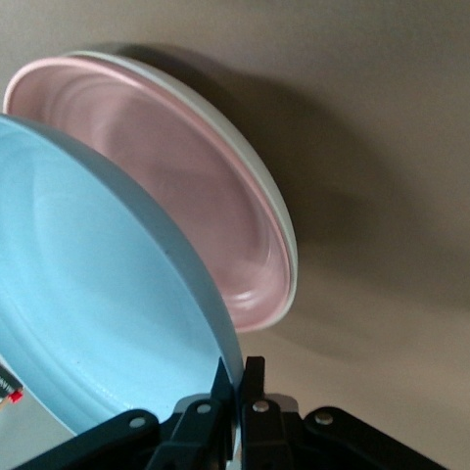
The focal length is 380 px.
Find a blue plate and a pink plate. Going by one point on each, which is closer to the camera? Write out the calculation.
Blue plate: pixel (80, 285), depth ~ 20.0 cm
Pink plate: pixel (178, 186), depth ~ 22.5 cm
Depths: 20.0 < 22.5
Answer: blue plate
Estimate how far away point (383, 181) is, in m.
0.170
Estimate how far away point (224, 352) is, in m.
0.133
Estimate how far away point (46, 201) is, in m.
0.173
